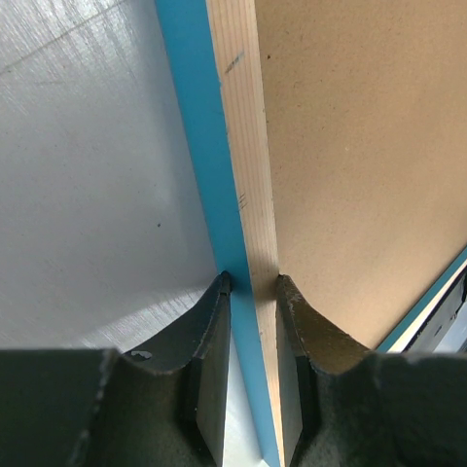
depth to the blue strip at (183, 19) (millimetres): 88
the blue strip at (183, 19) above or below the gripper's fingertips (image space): above
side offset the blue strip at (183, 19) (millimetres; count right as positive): -16
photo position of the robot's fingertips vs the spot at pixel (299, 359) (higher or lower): higher
